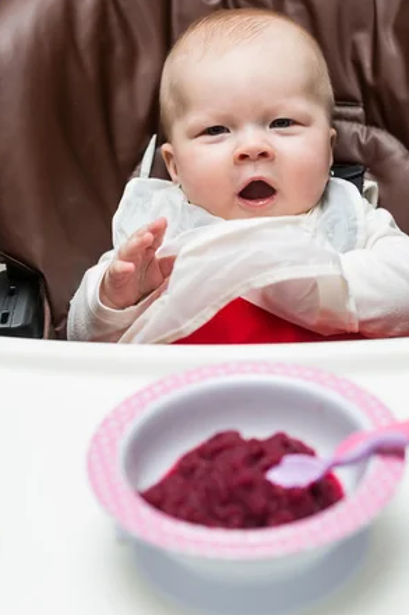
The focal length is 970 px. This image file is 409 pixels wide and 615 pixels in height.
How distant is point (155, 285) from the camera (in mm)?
1014

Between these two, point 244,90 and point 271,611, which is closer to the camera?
point 271,611

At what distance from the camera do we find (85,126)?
1145 mm

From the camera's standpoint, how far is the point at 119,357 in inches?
29.8

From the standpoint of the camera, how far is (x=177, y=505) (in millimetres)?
537

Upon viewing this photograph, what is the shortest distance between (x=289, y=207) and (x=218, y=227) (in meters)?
0.14

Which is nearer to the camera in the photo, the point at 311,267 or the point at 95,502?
the point at 95,502

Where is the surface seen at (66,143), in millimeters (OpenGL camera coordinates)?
(-161, 190, -1123)

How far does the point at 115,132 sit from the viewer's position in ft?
3.82

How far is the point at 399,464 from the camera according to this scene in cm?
52

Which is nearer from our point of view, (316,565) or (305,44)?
(316,565)

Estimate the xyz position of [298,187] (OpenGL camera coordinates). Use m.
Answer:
(0.10, 0.13, -1.02)

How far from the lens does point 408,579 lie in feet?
1.79

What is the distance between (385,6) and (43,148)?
0.44 m

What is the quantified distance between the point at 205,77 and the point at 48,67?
0.19 meters

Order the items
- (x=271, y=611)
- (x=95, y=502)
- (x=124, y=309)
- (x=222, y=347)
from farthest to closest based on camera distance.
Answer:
(x=124, y=309) > (x=222, y=347) > (x=95, y=502) > (x=271, y=611)

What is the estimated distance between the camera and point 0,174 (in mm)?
1074

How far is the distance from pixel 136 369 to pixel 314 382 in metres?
0.20

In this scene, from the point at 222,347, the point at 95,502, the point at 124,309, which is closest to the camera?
the point at 95,502

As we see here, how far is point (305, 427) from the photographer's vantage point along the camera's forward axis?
60 cm

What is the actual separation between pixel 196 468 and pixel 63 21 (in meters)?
0.73

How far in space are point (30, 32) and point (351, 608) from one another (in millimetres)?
793

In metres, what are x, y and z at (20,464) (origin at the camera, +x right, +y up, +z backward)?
(-0.12, -0.11, -0.66)
